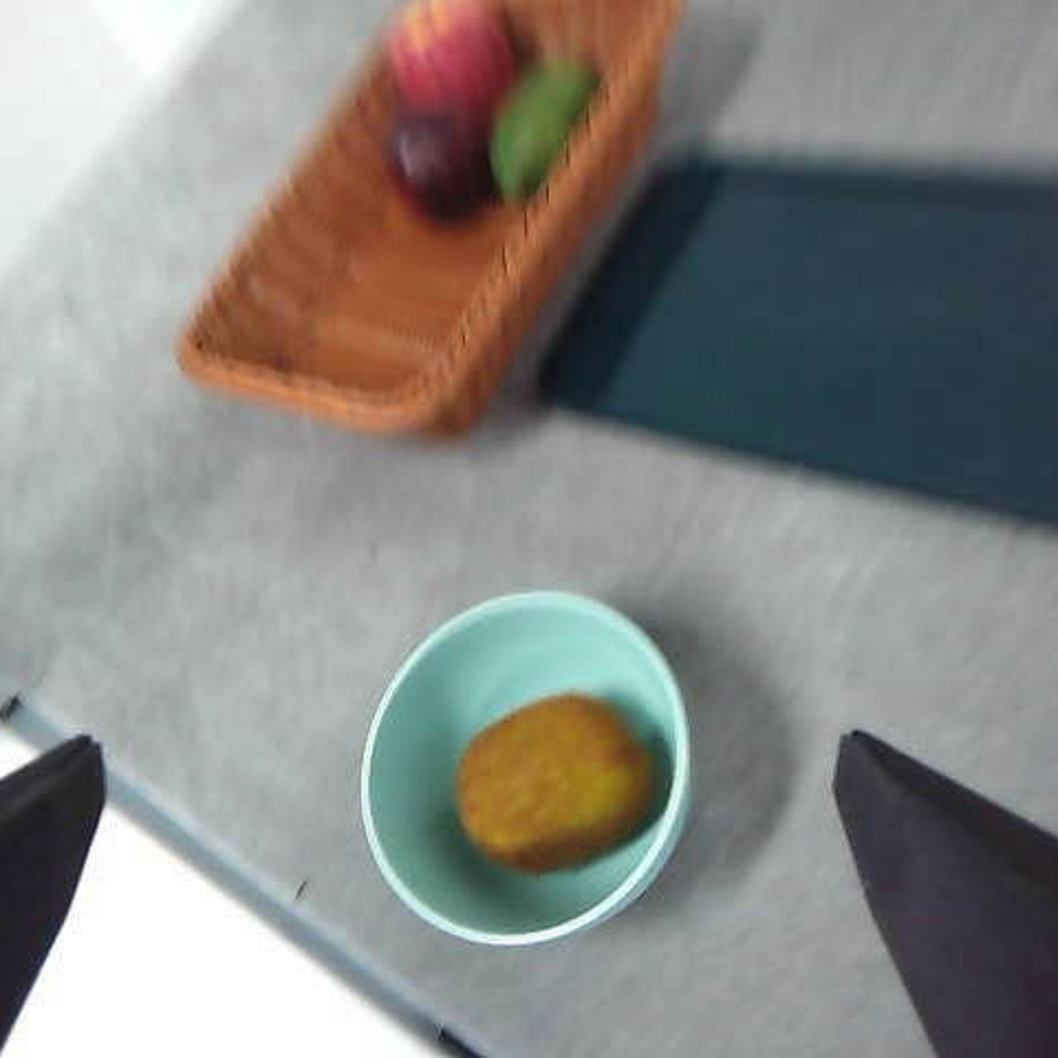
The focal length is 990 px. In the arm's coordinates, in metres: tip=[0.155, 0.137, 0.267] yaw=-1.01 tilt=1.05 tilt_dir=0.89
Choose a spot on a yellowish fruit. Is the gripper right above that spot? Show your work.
Yellowish fruit: at (556, 776)
Spot straight below the gripper: (860, 1028)
Gap right in the image ≈ -0.075 m
Gap up in the image ≈ 0.074 m
Image right, in the arm's axes = (cos(yaw), sin(yaw)) = (cos(-1.01), sin(-1.01)) = (0.532, -0.847)
Image up, in the arm's axes = (-sin(yaw), cos(yaw)) = (0.847, 0.532)
Move = gap right × image right + gap up × image up = -0.075 × (0.532, -0.847) + 0.074 × (0.847, 0.532) = (0.023, 0.103) m
Target = tip + move = (0.155, 0.137) + (0.023, 0.103) = (0.178, 0.240) m
Distance to move = √(0.023² + 0.103²) = 0.106 m
Lined up (within 0.02 m)? 0.106 ≥ 0.02, so no
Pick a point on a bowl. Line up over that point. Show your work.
Bowl: at (411, 805)
Spot straight below the gripper: (860, 1028)
Gap right in the image ≈ -0.136 m
Gap up in the image ≈ 0.075 m
Image right, in the arm's axes = (cos(yaw), sin(yaw)) = (cos(-1.01), sin(-1.01)) = (0.532, -0.847)
Image up, in the arm's axes = (-sin(yaw), cos(yaw)) = (0.847, 0.532)
Move = gap right × image right + gap up × image up = -0.136 × (0.532, -0.847) + 0.075 × (0.847, 0.532) = (-0.009, 0.155) m
Target = tip + move = (0.155, 0.137) + (-0.009, 0.155) = (0.146, 0.292) m
Distance to move = √((-0.009)² + 0.155²) = 0.155 m
Lined up already (within 0.02 m)? 0.155 ≥ 0.02, so no
